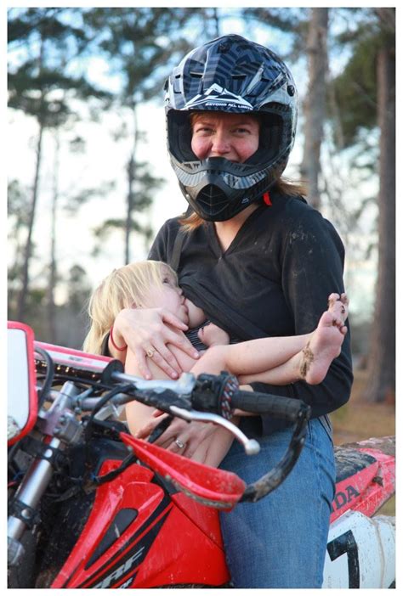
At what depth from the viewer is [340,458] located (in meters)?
3.24

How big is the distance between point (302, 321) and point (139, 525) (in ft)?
2.93

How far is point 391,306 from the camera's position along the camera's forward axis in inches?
691

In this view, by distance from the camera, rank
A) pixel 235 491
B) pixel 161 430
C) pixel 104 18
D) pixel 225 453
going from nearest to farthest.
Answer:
pixel 235 491
pixel 161 430
pixel 225 453
pixel 104 18

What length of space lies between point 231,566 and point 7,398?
1.00m

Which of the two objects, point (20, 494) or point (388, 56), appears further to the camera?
point (388, 56)

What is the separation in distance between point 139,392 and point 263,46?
5.21 ft

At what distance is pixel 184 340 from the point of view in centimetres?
257

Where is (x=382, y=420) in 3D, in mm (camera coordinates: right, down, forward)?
(3487, 2371, 14211)

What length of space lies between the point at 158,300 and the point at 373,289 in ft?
58.3

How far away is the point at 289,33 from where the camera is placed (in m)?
11.4

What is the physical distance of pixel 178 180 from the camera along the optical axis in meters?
2.73

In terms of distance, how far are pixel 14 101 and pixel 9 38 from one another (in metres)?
7.45

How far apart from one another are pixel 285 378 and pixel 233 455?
340mm

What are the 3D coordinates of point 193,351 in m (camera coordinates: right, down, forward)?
(-0.03, 0.19, 2.54)

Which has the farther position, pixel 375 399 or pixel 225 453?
pixel 375 399

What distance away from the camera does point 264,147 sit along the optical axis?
272 centimetres

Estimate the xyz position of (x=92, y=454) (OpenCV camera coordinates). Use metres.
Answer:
(-0.29, 0.41, 1.94)

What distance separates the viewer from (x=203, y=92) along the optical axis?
256 cm

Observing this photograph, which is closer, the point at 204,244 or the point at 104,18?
the point at 204,244

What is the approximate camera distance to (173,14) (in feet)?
47.7

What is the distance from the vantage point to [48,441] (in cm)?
181

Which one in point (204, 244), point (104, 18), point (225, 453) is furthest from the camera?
point (104, 18)
